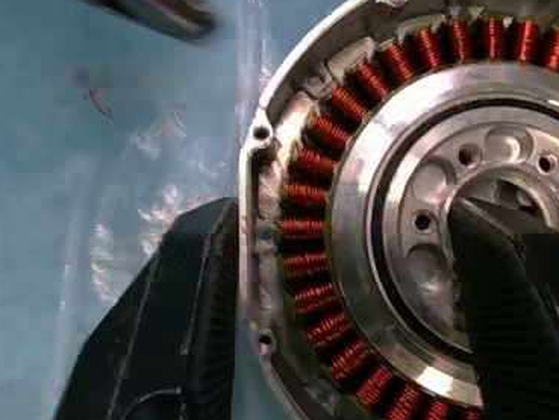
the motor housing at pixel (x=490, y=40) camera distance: 10.5 centimetres
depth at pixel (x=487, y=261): 8.8 centimetres
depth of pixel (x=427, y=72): 10.5 centimetres
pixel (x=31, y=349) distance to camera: 12.5 centimetres
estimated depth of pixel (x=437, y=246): 10.4 centimetres
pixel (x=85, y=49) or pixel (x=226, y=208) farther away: pixel (x=85, y=49)
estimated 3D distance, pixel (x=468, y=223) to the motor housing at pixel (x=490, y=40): 3.5 centimetres
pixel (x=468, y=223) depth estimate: 9.5 centimetres
